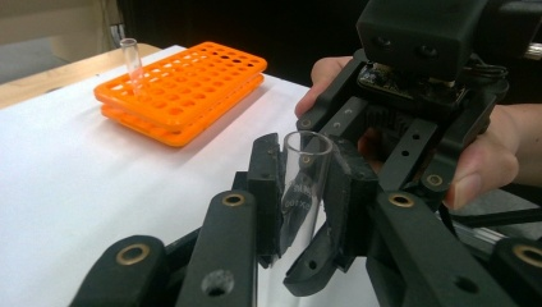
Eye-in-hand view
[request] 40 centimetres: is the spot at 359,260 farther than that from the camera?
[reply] no
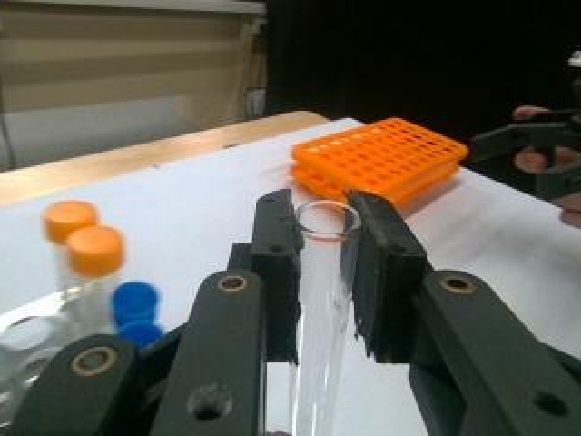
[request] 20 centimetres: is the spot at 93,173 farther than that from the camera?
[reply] yes
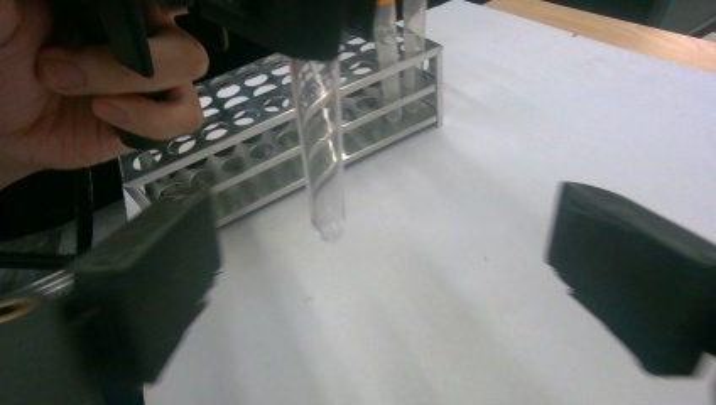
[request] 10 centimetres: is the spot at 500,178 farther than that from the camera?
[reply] yes
